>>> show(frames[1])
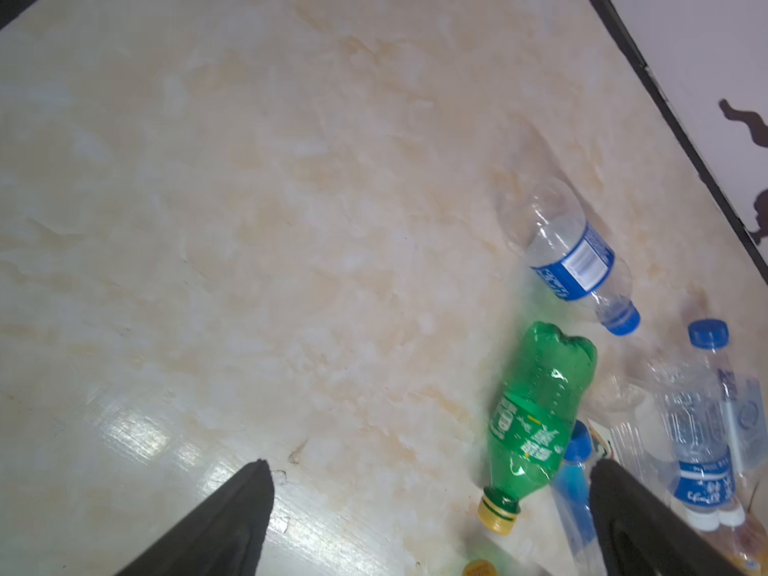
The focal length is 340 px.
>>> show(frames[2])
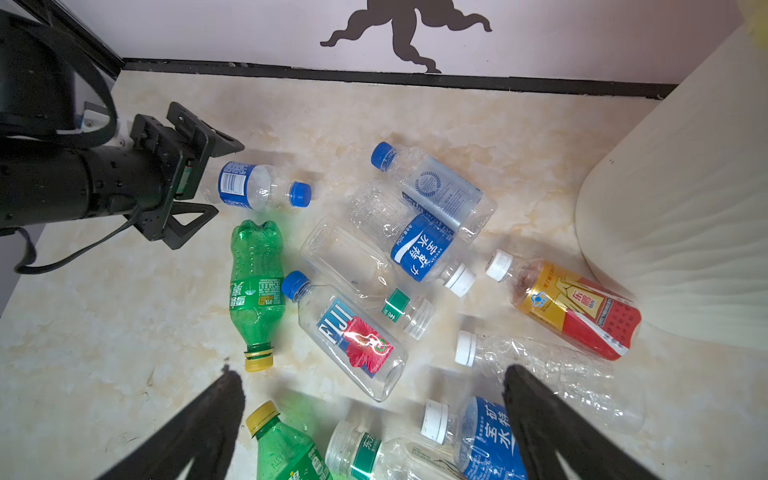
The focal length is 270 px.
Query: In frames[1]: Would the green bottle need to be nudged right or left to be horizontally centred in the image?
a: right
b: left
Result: b
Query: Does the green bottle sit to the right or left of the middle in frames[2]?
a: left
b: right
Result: a
